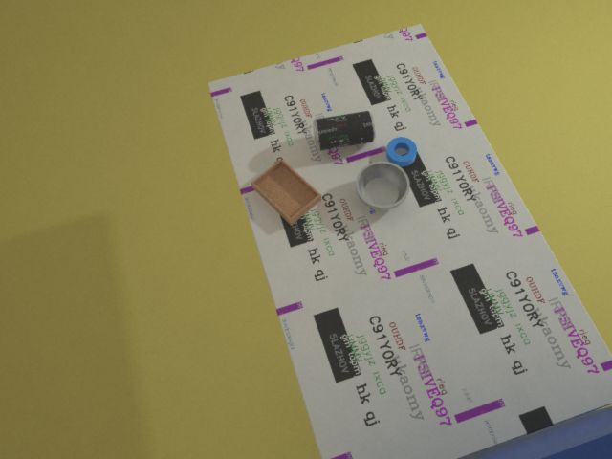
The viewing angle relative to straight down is 26°.
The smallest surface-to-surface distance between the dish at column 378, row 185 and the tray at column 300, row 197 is 2.8in.
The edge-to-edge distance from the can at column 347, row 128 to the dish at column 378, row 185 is 2.3in.
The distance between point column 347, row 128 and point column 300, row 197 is 6.7in.
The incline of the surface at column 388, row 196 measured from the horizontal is 0°.
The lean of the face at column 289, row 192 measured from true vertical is 90°.
